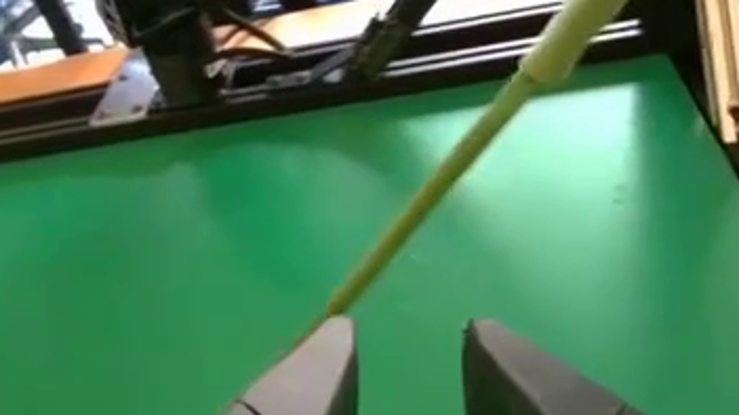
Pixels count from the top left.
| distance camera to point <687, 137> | 43.1 cm. |
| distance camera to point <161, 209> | 48.5 cm. |
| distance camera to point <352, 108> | 53.2 cm. |
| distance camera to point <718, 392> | 30.3 cm. |
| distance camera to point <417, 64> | 52.9 cm. |
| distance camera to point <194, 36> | 51.8 cm. |
